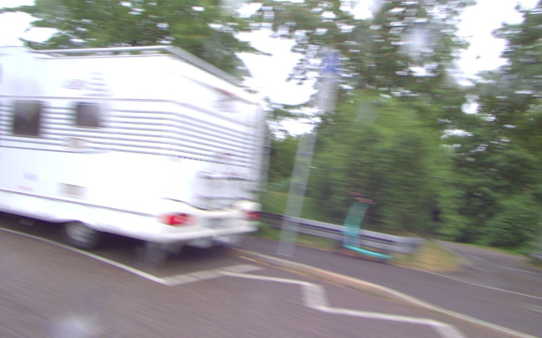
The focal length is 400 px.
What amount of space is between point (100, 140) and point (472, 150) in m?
26.7

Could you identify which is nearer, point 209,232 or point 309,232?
point 209,232

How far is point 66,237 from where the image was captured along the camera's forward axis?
720 centimetres

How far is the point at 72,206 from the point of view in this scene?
20.8ft

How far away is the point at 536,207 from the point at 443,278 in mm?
18034

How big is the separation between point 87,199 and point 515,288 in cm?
747

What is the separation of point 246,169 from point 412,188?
14.9ft

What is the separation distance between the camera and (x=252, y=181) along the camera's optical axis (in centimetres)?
710

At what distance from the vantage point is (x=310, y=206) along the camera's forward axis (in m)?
9.95

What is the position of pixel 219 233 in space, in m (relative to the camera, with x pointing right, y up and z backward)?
(-0.80, -1.00, -6.48)

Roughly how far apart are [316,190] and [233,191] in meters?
3.88

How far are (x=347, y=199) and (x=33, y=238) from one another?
632 centimetres

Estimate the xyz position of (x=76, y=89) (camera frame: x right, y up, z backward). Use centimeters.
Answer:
(-287, 114, -647)

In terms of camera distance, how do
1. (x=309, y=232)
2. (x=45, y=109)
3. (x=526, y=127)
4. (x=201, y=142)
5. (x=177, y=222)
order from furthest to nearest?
(x=526, y=127)
(x=309, y=232)
(x=45, y=109)
(x=201, y=142)
(x=177, y=222)

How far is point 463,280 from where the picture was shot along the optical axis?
7205mm

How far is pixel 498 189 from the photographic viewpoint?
2445 cm

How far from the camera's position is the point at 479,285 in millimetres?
6758

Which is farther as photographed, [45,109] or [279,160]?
[279,160]

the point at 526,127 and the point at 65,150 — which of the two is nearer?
the point at 65,150

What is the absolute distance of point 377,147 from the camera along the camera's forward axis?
9.03 m

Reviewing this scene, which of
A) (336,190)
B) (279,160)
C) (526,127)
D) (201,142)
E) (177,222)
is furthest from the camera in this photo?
(279,160)

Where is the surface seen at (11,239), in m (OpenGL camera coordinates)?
(-4.01, -1.07, -6.73)

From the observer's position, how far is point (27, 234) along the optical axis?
723cm
